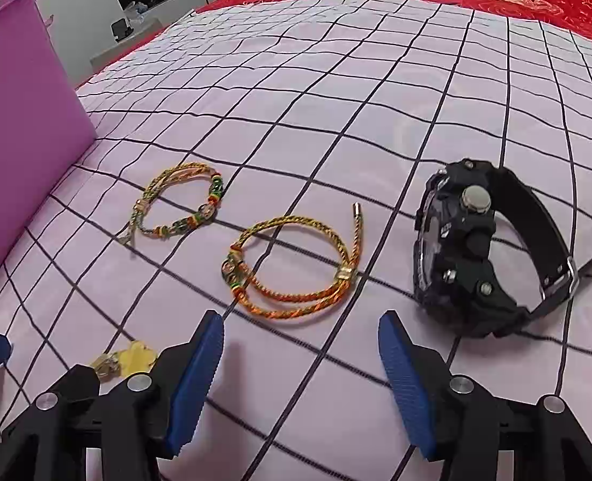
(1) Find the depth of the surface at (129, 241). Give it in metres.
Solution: About 0.178 metres.
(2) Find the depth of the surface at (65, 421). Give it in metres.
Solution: About 0.059 metres.
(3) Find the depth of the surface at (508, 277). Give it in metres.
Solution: About 0.120 metres.
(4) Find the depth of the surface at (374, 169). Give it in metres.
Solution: About 0.171 metres.
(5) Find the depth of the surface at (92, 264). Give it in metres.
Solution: About 0.175 metres.
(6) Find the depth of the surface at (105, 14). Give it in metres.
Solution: About 1.119 metres.
